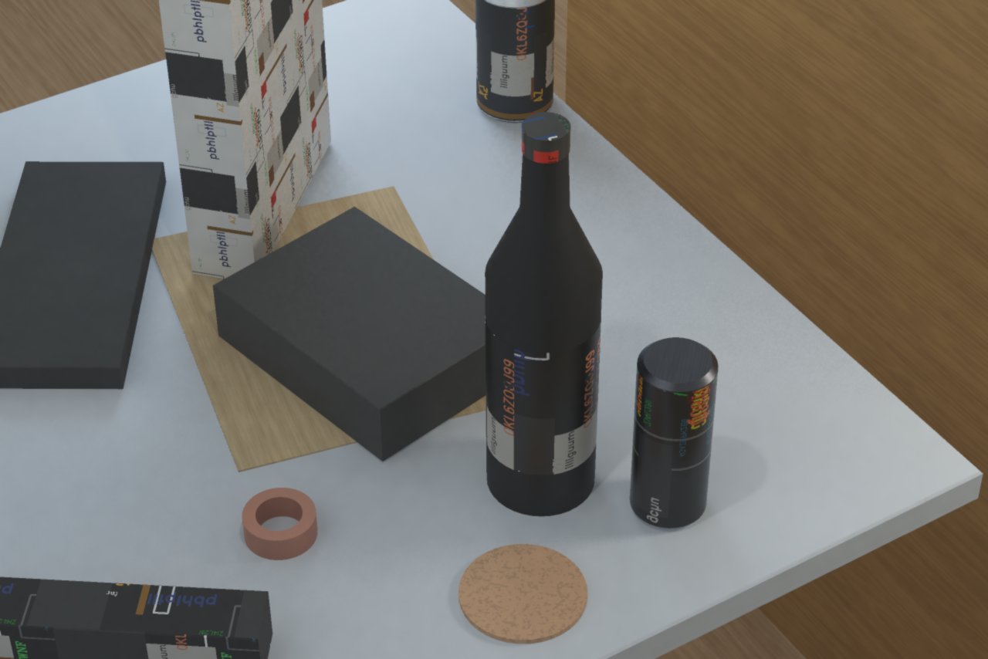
i need the depth for the surface at (225, 224)
Say it as you would aloud.
=> one hundred sixty-three centimetres
Tell me the distance between the camera and the box @ (360, 330). Say it as you would aloud.
=> one hundred fifty-five centimetres
what is distance of the bottle @ (543, 338) to the camera
Say it as you would aloud.
=> one hundred thirty-seven centimetres
How much distance separates the camera from the can @ (672, 431)? Say it as you would aloud.
=> one hundred forty centimetres
Quick one: depth of the surface at (851, 370)? Say it as you would aloud.
=> one hundred fifty-nine centimetres
So how far away from us is the surface at (676, 566) in this picture? Say it as you would aloud.
=> one hundred forty-four centimetres
Work out how far the surface at (45, 171) is from the camera's viewpoint. Say it as you would aloud.
=> one hundred seventy-four centimetres
